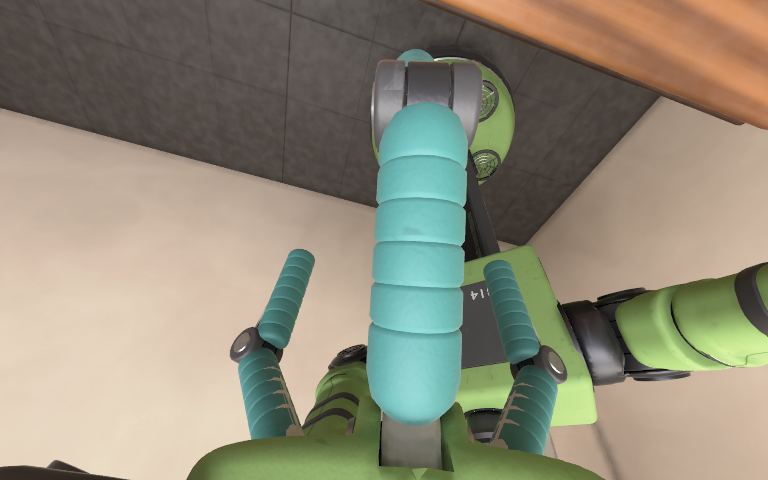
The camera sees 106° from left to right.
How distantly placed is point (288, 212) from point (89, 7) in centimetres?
100.6

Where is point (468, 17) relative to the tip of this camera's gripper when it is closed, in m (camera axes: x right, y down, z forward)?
(0.097, -0.267, 0.230)

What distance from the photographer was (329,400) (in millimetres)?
372

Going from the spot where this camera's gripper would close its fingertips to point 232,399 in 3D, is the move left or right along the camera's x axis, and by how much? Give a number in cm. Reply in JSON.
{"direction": "left", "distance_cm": 44.1}

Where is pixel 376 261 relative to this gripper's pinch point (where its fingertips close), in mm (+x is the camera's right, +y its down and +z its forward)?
(-9, 13, -88)

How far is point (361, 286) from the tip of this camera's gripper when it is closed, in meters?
1.12

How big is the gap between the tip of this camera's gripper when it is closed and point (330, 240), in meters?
1.25

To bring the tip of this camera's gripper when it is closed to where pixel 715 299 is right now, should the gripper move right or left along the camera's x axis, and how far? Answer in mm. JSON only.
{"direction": "right", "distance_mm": 289}

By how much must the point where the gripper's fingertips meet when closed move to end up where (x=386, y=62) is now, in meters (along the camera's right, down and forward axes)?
(-0.008, -0.017, -0.087)

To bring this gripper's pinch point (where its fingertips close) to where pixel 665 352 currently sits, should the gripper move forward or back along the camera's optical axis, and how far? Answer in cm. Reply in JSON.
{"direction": "forward", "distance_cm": 16.7}

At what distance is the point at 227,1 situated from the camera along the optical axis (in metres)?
1.03

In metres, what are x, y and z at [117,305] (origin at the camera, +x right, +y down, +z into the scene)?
(-0.838, 0.206, 0.911)

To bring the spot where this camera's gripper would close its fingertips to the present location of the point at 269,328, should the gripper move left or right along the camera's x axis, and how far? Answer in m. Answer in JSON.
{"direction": "left", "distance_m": 0.054}

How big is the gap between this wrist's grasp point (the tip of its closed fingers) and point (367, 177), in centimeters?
140.1

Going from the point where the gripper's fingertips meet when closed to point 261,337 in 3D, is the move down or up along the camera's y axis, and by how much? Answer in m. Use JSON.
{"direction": "down", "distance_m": 0.048}

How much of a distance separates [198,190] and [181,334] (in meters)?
0.72

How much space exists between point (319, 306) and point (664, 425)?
1171 millimetres

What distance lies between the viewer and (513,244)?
5.778ft

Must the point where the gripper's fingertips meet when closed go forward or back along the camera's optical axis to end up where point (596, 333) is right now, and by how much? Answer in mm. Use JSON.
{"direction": "forward", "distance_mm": 220}

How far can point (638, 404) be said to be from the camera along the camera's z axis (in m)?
0.97
